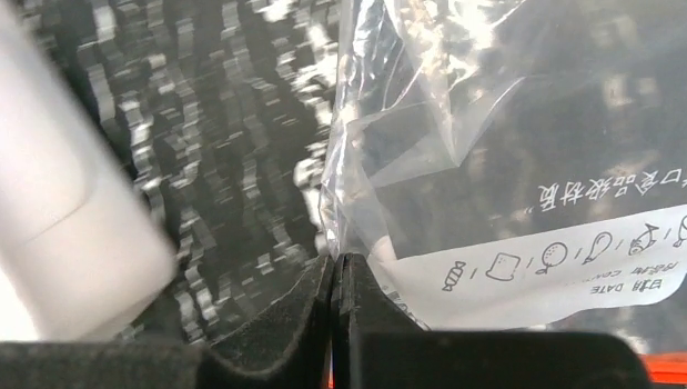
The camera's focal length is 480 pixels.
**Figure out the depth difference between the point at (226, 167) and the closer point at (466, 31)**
~136 mm

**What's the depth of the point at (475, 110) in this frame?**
~257 mm

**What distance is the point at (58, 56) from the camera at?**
~469 mm

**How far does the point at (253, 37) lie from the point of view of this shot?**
~329 mm

